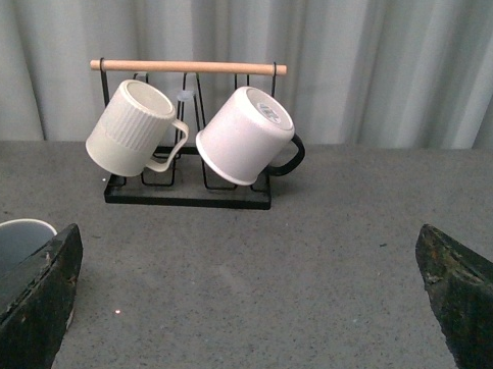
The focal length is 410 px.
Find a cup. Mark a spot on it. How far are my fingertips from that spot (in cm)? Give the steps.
Where the fingertips would meet: at (239, 234), depth: about 10.0 cm
Cup: at (136, 120), depth: about 46.3 cm
Ahead = object depth - fingertip depth = 46.3 - 10.0 = 36.3 cm
Right of the fingertips: about -8.9 cm
Down from the fingertips: about -4.8 cm
Straight-line distance = sqrt(ahead^2 + right^2 + down^2) = sqrt(36.3^2 + (-8.9)^2 + (-4.8)^2) = 37.7 cm
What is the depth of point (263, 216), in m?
0.532
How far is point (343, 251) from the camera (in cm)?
48.0
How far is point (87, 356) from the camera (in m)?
0.364
